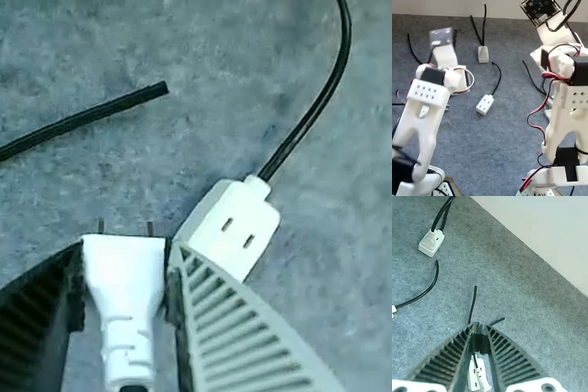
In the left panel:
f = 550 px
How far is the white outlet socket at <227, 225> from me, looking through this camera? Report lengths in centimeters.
The depth is 22.5 centimeters.
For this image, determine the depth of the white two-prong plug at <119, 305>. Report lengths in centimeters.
Maybe 12.2 centimeters.
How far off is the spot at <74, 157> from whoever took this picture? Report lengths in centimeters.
22.7 centimeters, roughly.
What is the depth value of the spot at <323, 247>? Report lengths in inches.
About 10.2 inches from the camera.
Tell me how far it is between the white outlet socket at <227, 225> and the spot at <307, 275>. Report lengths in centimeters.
Estimated: 5.4 centimeters.
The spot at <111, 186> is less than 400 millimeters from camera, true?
yes
